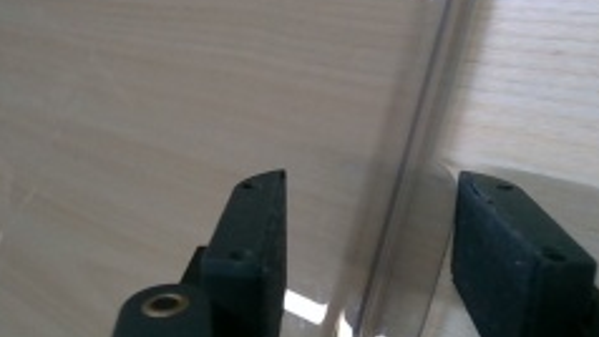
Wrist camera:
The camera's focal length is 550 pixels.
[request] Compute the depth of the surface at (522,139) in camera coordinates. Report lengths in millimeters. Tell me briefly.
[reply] The camera is 105 mm from the surface at (522,139).
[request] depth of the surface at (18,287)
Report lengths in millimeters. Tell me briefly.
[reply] Roughly 191 mm.
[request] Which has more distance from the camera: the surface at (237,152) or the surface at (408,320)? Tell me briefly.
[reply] Looks like the surface at (237,152).
